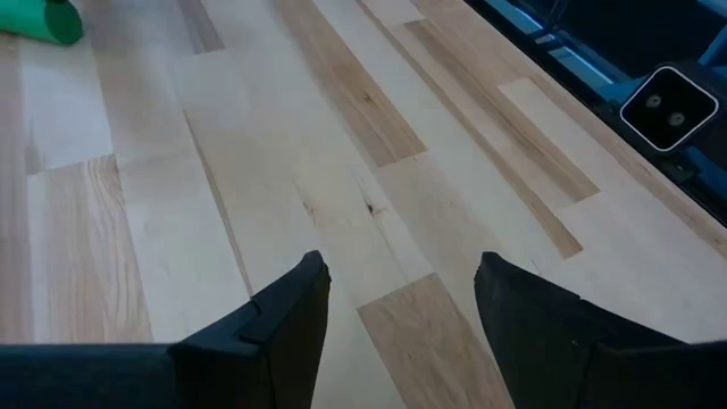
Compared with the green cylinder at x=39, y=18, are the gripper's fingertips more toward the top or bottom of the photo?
Bottom.
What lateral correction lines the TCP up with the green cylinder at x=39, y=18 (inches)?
9.0 left
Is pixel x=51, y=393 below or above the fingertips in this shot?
Below.
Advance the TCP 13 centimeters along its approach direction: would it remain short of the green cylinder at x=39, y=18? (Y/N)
Y.
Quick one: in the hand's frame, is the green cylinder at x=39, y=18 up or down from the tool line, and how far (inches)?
3.6 up
